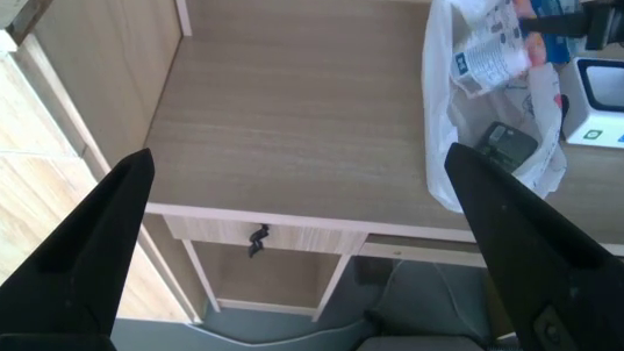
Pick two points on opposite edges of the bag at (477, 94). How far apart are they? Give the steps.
Real size ≈ 15.4 cm
Edges: (423, 100), (558, 87)
Size in pixels = √((558 − 423)² + (100 − 87)²) = 136 px
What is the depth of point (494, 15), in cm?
52.3
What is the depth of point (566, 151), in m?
0.52
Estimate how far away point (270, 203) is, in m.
0.47
